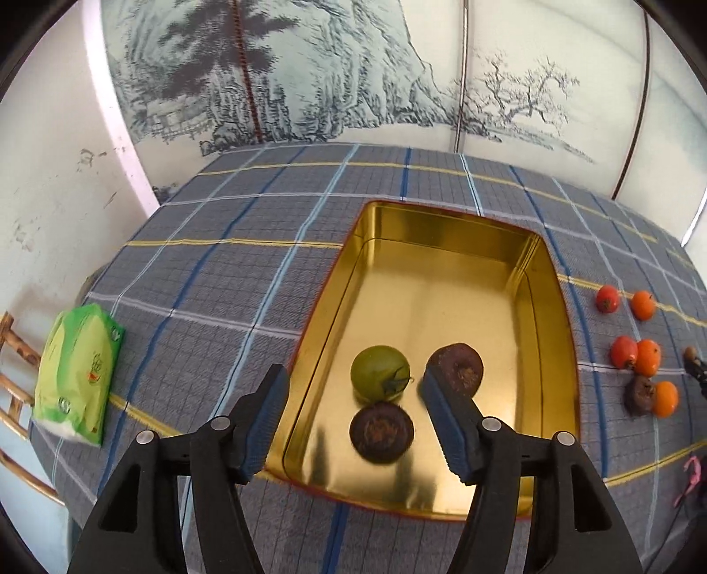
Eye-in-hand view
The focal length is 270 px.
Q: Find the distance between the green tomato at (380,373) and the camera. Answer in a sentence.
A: Along the camera's viewing axis, the green tomato at (380,373) is 6.1 inches out.
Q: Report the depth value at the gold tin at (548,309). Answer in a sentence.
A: The depth at the gold tin at (548,309) is 7.3 inches.
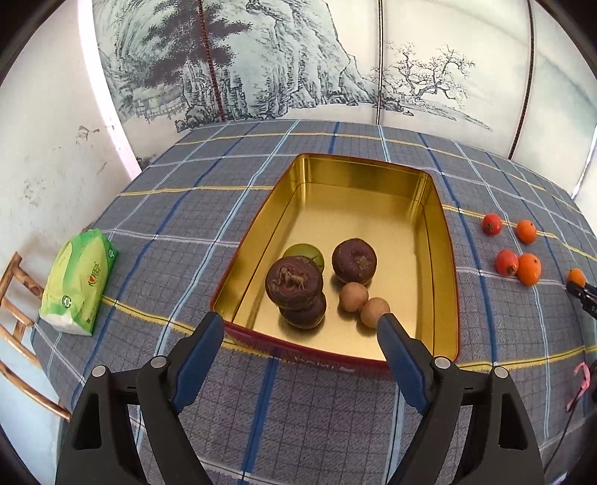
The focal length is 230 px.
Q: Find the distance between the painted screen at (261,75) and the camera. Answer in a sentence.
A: Along the camera's viewing axis, the painted screen at (261,75) is 20.3 inches out.
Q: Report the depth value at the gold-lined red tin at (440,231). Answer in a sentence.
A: The depth at the gold-lined red tin at (440,231) is 7.8 inches.
